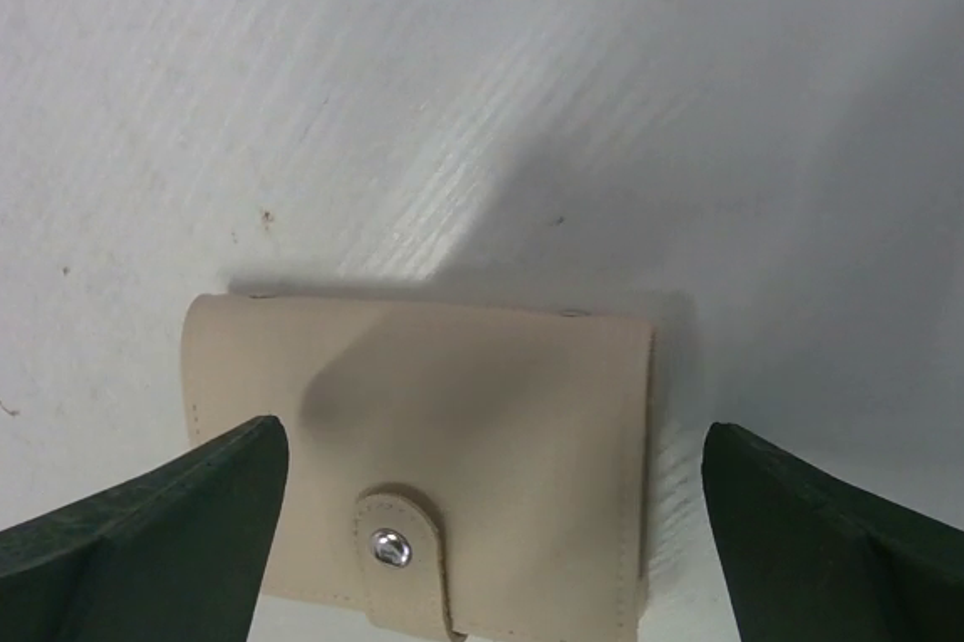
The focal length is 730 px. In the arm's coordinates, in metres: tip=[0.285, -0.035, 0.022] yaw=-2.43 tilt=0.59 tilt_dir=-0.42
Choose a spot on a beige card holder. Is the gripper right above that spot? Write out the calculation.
Beige card holder: pixel (461, 409)
Going straight down, the gripper lands at: (497, 428)
Gap right in the picture ~ -0.008 m
Gap up in the picture ~ 0.003 m
Picture right, in the arm's axes = (cos(yaw), sin(yaw)) = (cos(-2.43), sin(-2.43)) = (-0.757, -0.653)
Picture up, in the arm's axes = (-sin(yaw), cos(yaw)) = (0.653, -0.757)
Move = gap right * picture right + gap up * picture up = -0.008 * (-0.757, -0.653) + 0.003 * (0.653, -0.757) = (0.008, 0.003) m
New position = tip + move = (0.285, -0.035) + (0.008, 0.003) = (0.293, -0.032) m
Distance to move = sqrt(0.008**2 + 0.003**2) = 0.009 m
Lined up (within 0.02 m)? 0.009 < 0.02, so yes
